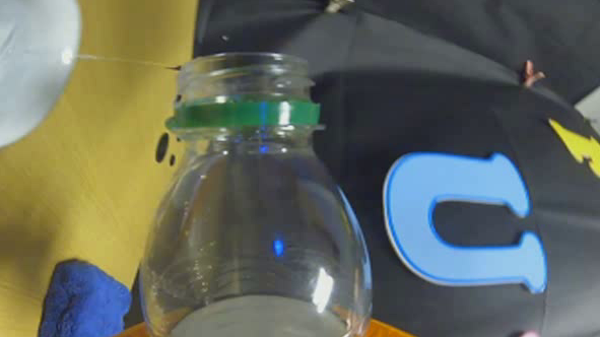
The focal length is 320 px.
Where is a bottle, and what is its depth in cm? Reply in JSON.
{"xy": [256, 271], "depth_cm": 7.4}
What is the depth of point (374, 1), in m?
0.459
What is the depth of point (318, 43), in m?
0.482
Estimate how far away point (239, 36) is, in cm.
51.7
